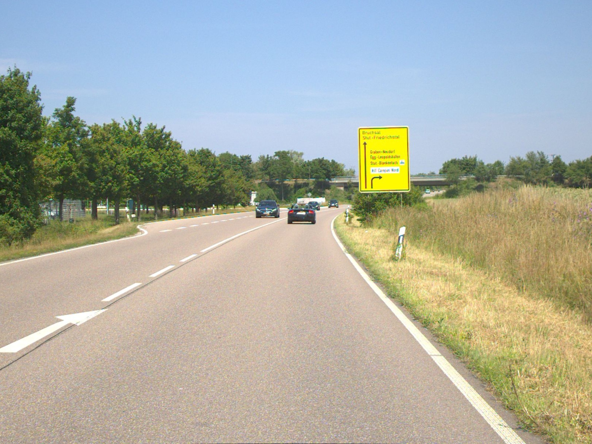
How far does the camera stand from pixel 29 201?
41.6 meters

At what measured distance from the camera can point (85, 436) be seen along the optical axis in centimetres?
808

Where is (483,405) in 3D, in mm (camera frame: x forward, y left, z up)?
(9487, -1401, -1363)

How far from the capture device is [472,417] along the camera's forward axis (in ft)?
29.3

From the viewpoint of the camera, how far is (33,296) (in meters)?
19.3

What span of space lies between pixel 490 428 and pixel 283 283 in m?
14.3

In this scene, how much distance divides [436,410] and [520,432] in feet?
3.25

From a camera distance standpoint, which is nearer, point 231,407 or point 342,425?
point 342,425

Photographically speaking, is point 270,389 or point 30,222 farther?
point 30,222

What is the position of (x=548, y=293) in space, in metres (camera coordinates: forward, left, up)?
(20.07, -4.00, -1.12)

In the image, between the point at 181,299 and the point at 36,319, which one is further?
the point at 181,299

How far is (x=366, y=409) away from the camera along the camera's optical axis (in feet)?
30.5

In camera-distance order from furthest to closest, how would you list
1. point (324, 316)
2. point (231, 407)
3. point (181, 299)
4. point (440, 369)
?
point (181, 299) > point (324, 316) > point (440, 369) > point (231, 407)

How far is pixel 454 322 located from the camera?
593 inches

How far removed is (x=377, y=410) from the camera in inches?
367

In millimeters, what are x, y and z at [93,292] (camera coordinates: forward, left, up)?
(20115, 3211, -1113)

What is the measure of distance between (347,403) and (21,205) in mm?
33268

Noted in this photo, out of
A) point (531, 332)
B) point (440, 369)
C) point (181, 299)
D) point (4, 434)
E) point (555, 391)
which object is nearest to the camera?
point (4, 434)

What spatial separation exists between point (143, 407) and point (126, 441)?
126 centimetres

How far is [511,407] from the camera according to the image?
9286 millimetres

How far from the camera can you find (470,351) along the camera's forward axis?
485 inches

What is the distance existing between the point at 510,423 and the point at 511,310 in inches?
357

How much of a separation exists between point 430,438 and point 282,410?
51.7 inches
